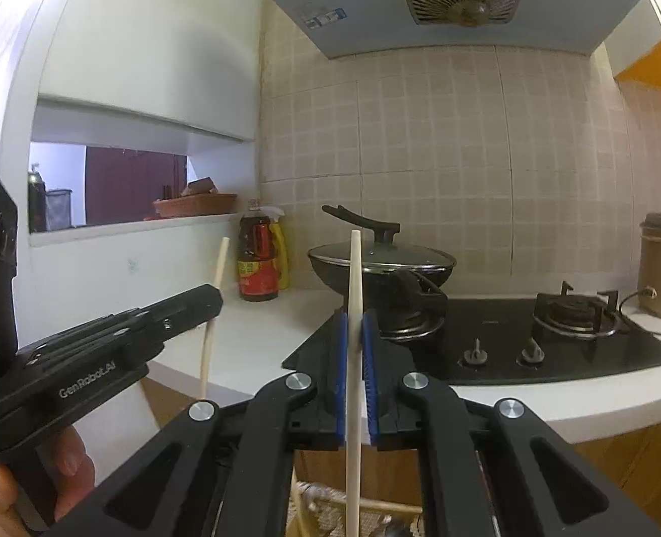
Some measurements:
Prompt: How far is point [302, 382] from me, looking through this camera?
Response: 3.2 in

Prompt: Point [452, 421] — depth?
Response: 2.5 in

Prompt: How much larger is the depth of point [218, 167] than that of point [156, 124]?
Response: 15.6 in

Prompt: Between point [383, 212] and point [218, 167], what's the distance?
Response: 24.0 in

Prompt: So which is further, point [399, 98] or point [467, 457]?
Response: point [399, 98]

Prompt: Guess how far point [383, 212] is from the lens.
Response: 35.1 in

